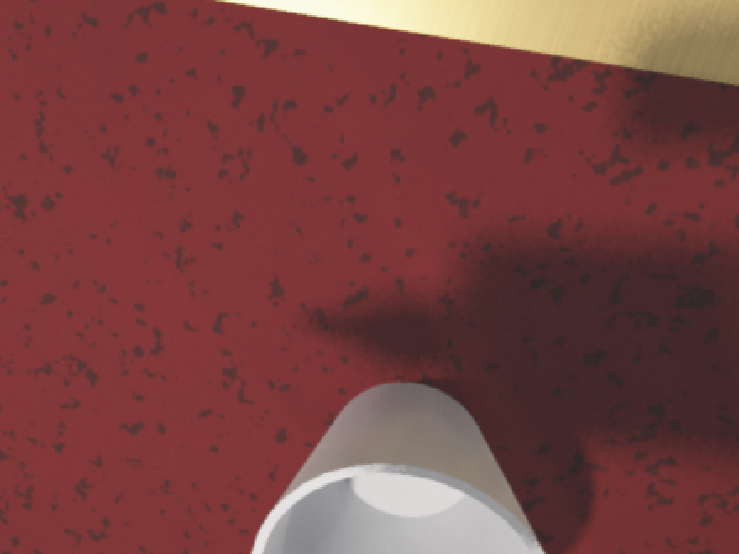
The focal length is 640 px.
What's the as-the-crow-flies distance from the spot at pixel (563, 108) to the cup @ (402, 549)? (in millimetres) 180
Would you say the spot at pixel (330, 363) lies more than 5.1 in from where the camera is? yes
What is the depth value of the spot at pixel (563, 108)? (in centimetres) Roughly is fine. 24
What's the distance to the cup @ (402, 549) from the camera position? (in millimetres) 266
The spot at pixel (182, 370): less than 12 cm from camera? no
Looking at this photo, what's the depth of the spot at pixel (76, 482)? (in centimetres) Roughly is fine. 30
